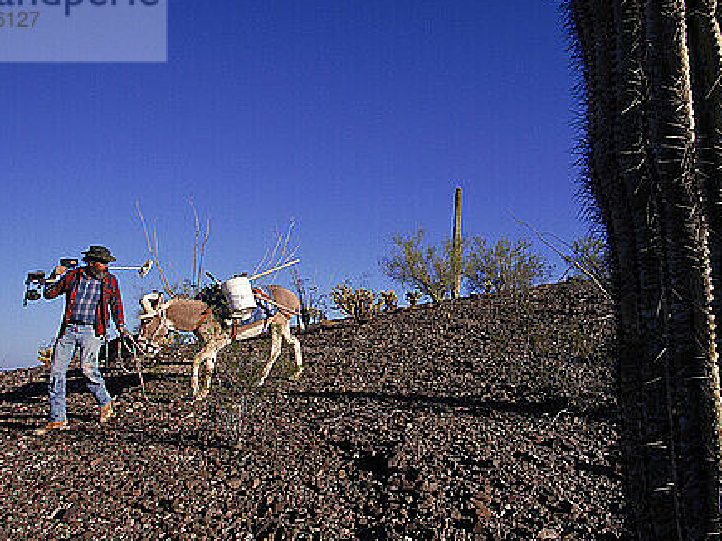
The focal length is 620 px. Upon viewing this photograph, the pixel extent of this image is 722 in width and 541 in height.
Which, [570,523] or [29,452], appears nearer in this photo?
[570,523]

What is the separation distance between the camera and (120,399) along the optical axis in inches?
309

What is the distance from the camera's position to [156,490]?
4.88m

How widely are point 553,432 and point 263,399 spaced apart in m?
3.36

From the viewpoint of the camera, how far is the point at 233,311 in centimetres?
768

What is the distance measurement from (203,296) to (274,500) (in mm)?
4064

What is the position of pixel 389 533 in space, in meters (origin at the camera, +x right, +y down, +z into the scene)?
(0.18, 1.63, 3.80)

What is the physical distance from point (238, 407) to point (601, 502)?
3.75 meters

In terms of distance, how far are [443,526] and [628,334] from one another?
2358 mm

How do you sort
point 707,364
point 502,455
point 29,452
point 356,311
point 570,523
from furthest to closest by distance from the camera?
point 356,311
point 29,452
point 502,455
point 570,523
point 707,364

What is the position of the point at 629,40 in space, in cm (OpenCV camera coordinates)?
(89, -76, 197)

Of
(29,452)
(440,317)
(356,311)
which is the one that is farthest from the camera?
(356,311)

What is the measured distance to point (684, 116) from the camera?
70.6 inches

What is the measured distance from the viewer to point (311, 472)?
4.88 meters

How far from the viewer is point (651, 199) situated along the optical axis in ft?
6.06

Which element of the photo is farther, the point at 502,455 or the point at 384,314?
the point at 384,314

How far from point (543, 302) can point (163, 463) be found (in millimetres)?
7324

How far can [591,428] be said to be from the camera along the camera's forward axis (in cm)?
508

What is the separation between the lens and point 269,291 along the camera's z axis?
8690 millimetres

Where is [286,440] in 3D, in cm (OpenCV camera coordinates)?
(-66, 154, 563)

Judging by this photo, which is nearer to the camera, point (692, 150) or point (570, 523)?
point (692, 150)

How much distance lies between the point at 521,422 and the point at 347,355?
4.25 metres

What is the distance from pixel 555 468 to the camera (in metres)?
4.37
